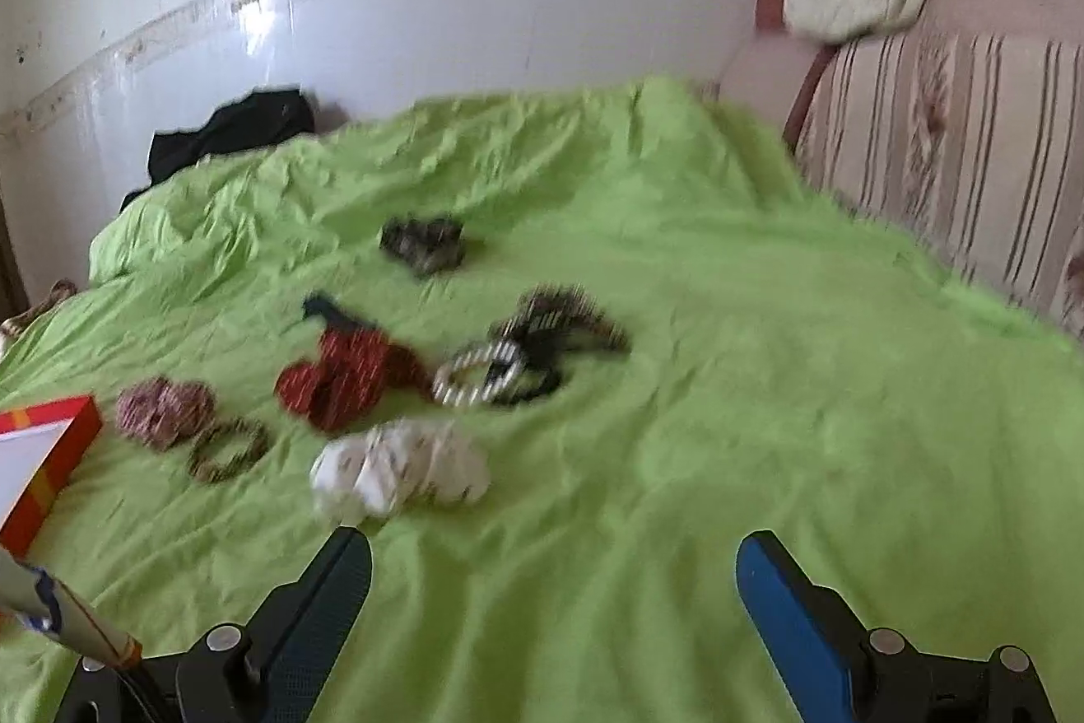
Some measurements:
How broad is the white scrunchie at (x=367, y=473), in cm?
About 3.7 centimetres.
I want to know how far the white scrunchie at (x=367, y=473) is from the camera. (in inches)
About 8.4 inches.
